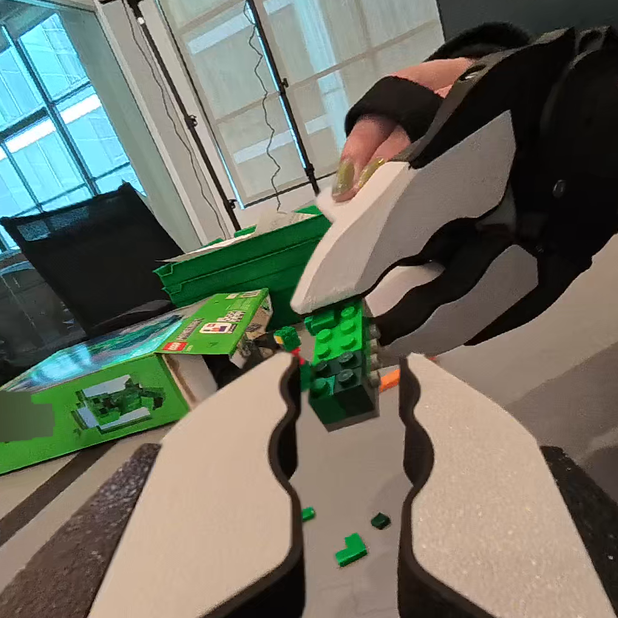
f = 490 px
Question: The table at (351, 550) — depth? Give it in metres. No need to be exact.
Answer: 0.2 m

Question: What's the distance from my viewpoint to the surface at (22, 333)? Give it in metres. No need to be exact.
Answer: 3.5 m

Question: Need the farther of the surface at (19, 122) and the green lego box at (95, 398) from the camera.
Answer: the surface at (19, 122)

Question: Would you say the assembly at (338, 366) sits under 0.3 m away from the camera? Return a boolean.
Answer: true

